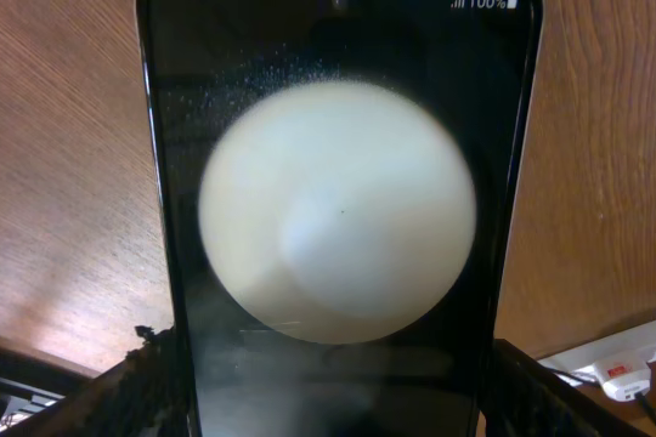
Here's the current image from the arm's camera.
In the end effector's own frame, reaching the phone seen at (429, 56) takes a move of 2 cm to the right, 7 cm up and 1 cm forward.
